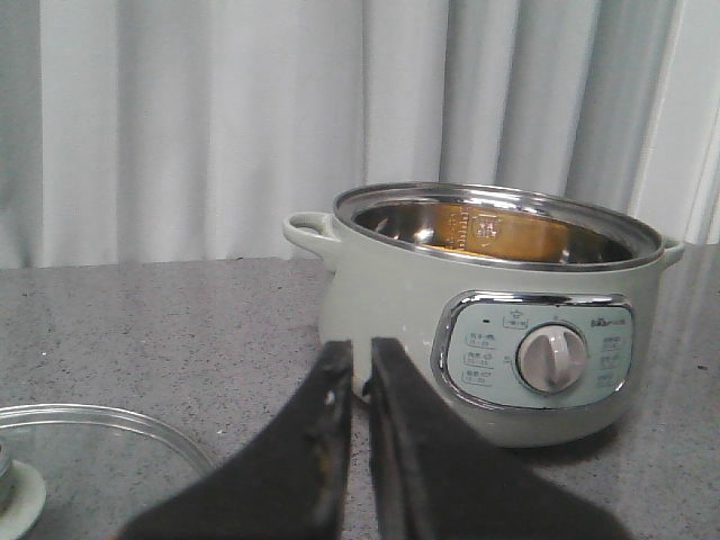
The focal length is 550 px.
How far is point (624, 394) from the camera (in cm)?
35.9
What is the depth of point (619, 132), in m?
0.847
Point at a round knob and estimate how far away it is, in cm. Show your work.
Pixel: (551, 353)
Opposite edges: (526, 382), (576, 333)
Size in pixels = √((576 − 526)² + (382 − 333)²) = 70 px
Actual size ≈ 4.0 cm
Depth = focal length × actual size ÷ size in pixels = 550 × 4.0 ÷ 70 = 31.4 cm
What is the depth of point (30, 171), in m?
0.608
